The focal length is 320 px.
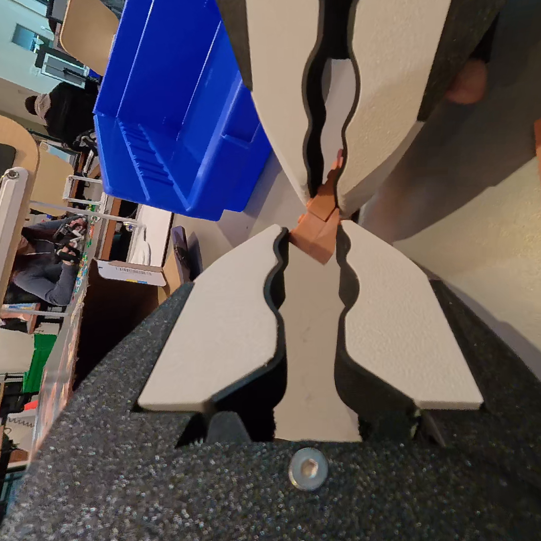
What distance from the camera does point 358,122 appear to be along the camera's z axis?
4.20 inches

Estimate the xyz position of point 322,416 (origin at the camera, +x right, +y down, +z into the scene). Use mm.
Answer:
(30, 77, 177)

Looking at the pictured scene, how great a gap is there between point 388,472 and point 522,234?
4.14 inches

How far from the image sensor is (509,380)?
0.204 feet

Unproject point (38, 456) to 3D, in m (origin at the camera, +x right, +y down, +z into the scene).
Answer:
(-0.038, 0.031, 0.063)

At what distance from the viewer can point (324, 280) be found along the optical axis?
0.627 feet

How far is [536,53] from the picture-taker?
0.109 meters

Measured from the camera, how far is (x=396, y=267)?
9.5cm

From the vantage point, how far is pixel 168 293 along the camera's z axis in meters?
0.386

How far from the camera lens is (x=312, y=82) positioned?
0.376 feet

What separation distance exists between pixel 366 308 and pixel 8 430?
568.0 centimetres

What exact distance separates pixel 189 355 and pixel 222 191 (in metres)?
0.188

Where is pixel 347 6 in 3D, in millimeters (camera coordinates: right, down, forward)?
(30, -100, 111)

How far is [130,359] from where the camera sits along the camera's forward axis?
78 mm

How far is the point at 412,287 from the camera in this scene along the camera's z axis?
0.286 feet
